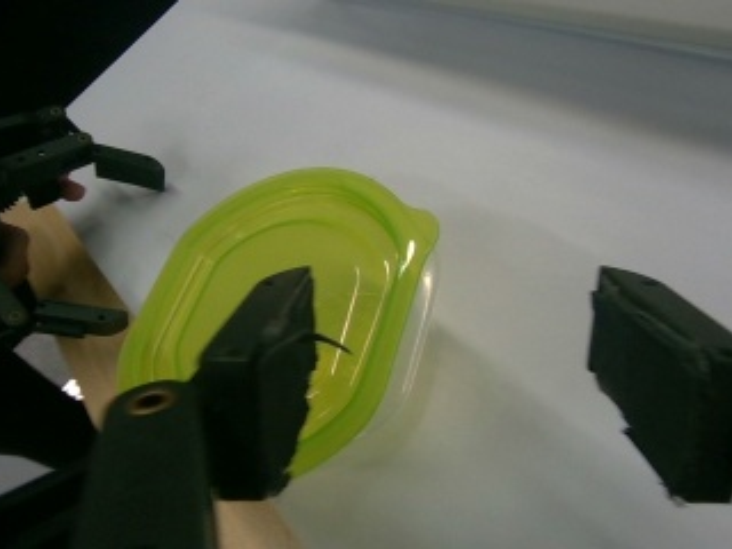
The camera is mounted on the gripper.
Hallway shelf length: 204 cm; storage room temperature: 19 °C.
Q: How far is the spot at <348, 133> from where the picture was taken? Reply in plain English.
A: It's about 27.6 cm away.
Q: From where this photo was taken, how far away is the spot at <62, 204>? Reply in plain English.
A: That's 38.4 cm.
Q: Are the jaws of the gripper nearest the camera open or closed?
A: They are open.
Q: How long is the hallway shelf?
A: The hallway shelf is 204 cm long.
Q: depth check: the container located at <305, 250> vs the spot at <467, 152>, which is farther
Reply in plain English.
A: The spot at <467, 152> is farther.
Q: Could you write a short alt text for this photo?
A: A robot gripper reaches toward a clear plastic container with a green lid on a white surface.
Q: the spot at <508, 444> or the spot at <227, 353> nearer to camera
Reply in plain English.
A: Closer: the spot at <227, 353>
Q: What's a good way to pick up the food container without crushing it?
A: Grip its sides gently.
